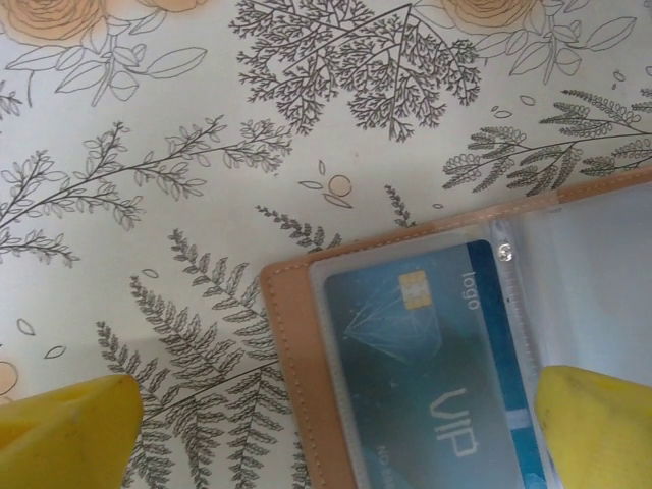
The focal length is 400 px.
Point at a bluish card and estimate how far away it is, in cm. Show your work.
Location: (426, 351)
Endpoints: (349, 401), (516, 363)
Size in the image = sqrt((516 - 349)^2 + (401 - 363)^2) = 171 px
Actual size ≈ 5.5 cm
Depth = focal length * actual size / size in the image = 400 * 5.5 / 171 = 12.9 cm
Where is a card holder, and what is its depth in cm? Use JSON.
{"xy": [564, 252], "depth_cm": 13.5}
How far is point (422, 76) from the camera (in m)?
0.135
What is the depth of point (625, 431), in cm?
6.6
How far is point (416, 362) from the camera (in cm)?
12.6
